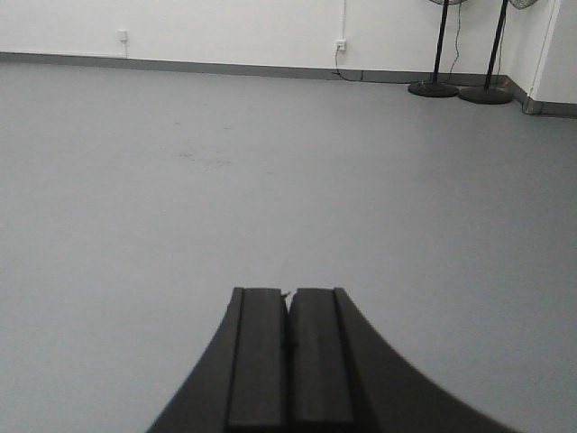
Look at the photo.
What's farther from the viewpoint: the spot at pixel 69,196 or the spot at pixel 187,77?
a) the spot at pixel 69,196
b) the spot at pixel 187,77
b
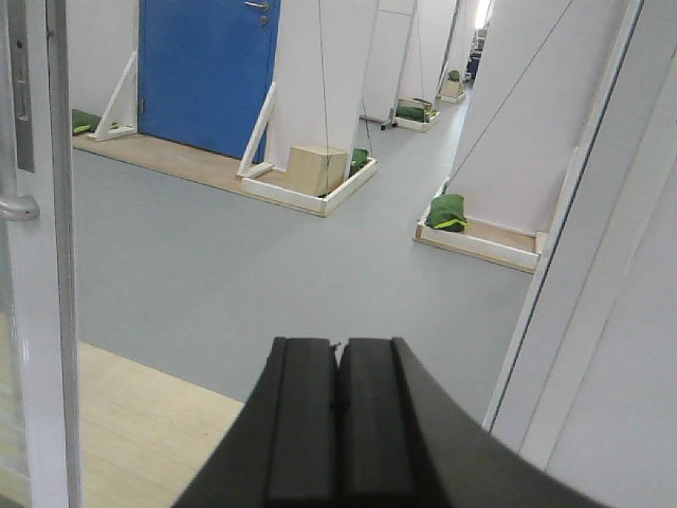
What's farther from the viewpoint: the spot at pixel 246,194 or the spot at pixel 256,278?
a) the spot at pixel 256,278
b) the spot at pixel 246,194
b
